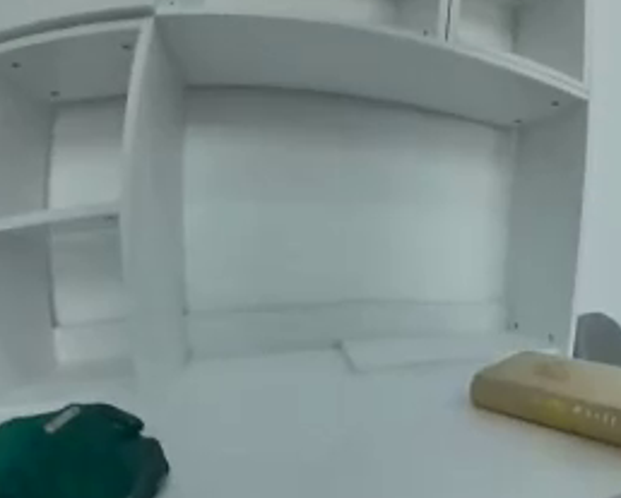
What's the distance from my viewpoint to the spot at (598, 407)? 24.9 centimetres
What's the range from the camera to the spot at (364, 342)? 71.4 centimetres
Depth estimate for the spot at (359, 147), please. 79.1 centimetres
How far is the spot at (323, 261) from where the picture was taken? 77.9 centimetres
